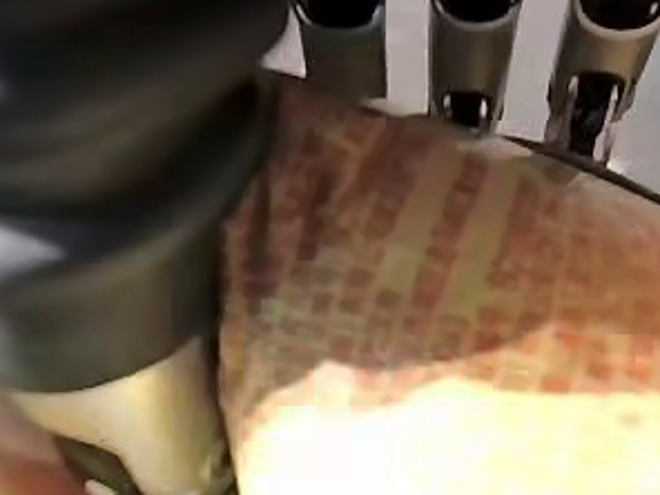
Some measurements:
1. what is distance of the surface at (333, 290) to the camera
Approximately 7.8 centimetres.
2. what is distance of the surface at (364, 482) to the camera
Approximately 7.1 centimetres.
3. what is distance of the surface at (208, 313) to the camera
Approximately 8.0 centimetres.
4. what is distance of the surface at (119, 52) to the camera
Approximately 5.6 centimetres.
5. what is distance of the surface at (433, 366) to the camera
Approximately 7.4 centimetres.
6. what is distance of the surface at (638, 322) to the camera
Approximately 7.3 centimetres.
